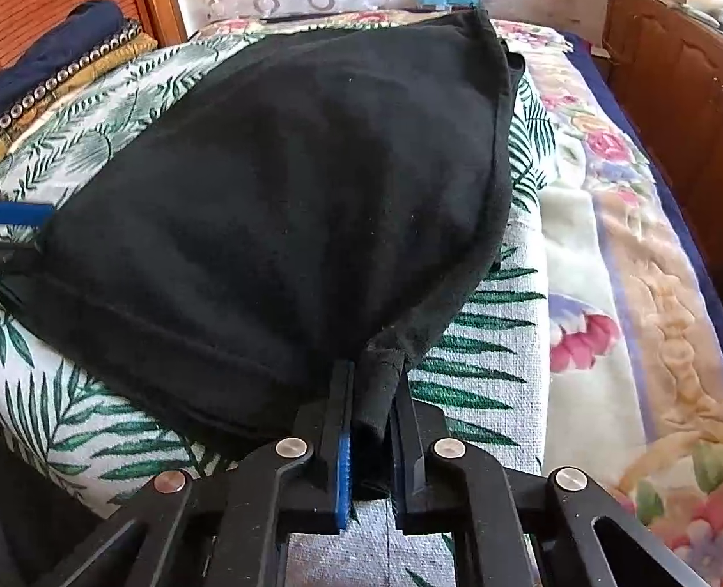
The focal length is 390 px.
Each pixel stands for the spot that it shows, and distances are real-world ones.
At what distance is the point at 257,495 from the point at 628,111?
6.450ft

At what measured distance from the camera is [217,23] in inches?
54.07

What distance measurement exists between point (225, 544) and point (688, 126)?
1577 millimetres

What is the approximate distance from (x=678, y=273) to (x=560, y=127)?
424 mm

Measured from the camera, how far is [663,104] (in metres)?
1.075

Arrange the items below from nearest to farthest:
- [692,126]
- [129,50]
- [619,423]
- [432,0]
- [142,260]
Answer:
[142,260], [619,423], [129,50], [692,126], [432,0]

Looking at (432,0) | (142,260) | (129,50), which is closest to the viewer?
(142,260)

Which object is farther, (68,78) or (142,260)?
(68,78)

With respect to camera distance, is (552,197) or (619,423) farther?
(552,197)

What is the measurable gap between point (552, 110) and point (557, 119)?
45 mm

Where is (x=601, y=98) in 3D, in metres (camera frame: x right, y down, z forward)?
(0.659, -0.529, 0.864)

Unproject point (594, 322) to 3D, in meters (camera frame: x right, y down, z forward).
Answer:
(0.291, 0.039, 0.443)

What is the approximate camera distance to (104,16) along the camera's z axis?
1.363 feet

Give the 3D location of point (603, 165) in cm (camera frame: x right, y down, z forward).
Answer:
(46.6, -24.1, 64.3)

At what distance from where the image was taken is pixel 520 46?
1055mm

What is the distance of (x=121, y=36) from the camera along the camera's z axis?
1.422 feet

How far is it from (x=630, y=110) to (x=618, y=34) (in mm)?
438

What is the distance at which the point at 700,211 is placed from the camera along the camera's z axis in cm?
92.6

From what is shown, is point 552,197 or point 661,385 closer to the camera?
point 661,385

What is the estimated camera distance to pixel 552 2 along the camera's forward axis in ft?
4.902

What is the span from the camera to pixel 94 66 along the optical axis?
419mm

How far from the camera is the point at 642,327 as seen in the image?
0.422 m

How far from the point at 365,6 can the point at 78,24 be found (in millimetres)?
1863
